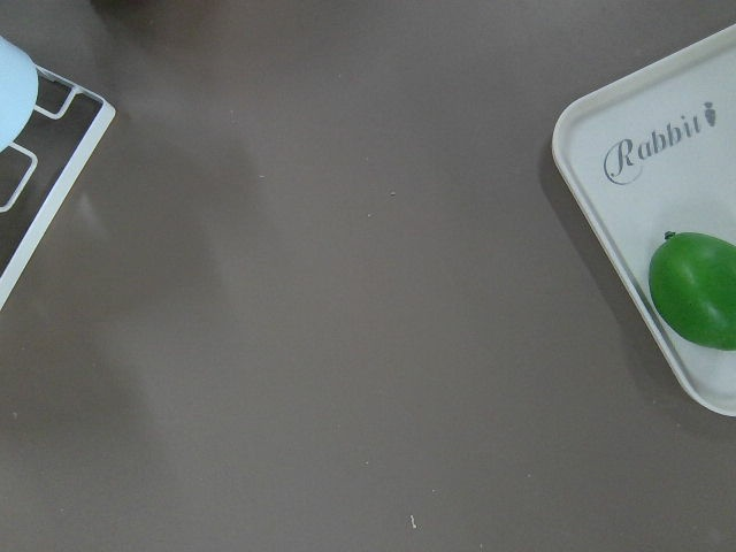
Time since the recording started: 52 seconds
**camera to the green lime near (696, 289) distance pls
Answer in a sentence.**
The distance between the lens and the green lime near (696, 289) is 29.9 cm.

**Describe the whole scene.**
A plain grey-brown surface fills most of the view. On the right is a pale tray with printed lettering, holding a glossy green fruit-like object. At the upper left, part of a white rack is visible with a rounded light blue object on it.

**What depth would a depth sensor at the camera report for the point at (564, 374)? Answer in a sentence.**
The estimated depth of the point at (564, 374) from the camera is 33.5 cm.

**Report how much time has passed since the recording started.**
52 seconds

**please estimate depth for the point at (415, 154)
Answer in a sentence.**
Seen from the camera, the point at (415, 154) lies at a depth of 36.1 cm.

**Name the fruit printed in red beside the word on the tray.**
The print beside the word is grey, not red.

**How far from the camera would you say the point at (547, 251) is? Answer in a sentence.**
From the lens, the point at (547, 251) is about 34.7 cm away.

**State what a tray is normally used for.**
A tray is normally used for holding or carrying items such as food and dishes.

